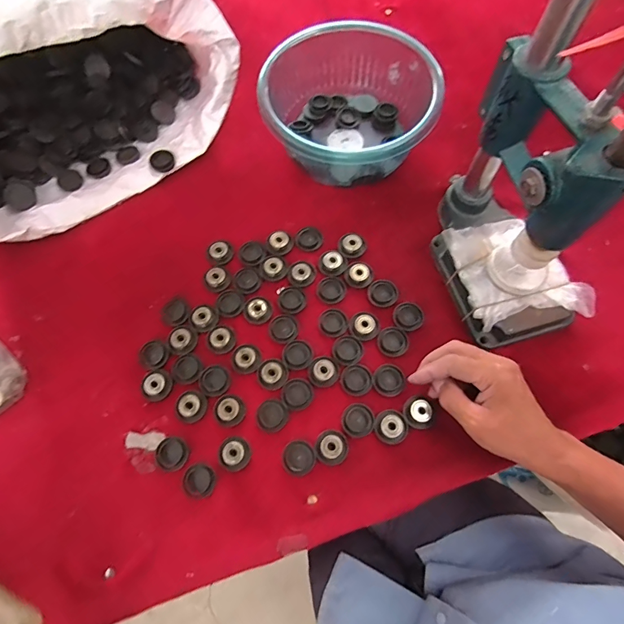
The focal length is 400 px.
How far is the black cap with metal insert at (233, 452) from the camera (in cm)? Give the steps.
Opposite edges: (235, 436), (235, 472)
Physical size ≈ 3.5 cm
Size in the image = 472 − 436 = 36 px
Distance from the camera = focal length × physical size / size in the image = 400 × 3.5 / 36 = 38.9 cm
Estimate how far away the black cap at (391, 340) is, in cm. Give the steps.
Opposite edges: (377, 342), (408, 342)
Physical size ≈ 3.4 cm
Size in the image = 408 − 377 = 31 px
Distance from the camera = focal length × physical size / size in the image = 400 × 3.4 / 31 = 43.9 cm
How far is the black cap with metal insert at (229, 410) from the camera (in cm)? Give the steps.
Opposite edges: (229, 394), (229, 427)
Physical size ≈ 3.3 cm
Size in the image = 427 − 394 = 33 px
Distance from the camera = focal length × physical size / size in the image = 400 × 3.3 / 33 = 40.0 cm
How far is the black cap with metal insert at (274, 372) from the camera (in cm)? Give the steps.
Opposite edges: (273, 359), (273, 390)
Physical size ≈ 3.3 cm
Size in the image = 390 − 359 = 31 px
Distance from the camera = focal length × physical size / size in the image = 400 × 3.3 / 31 = 42.6 cm
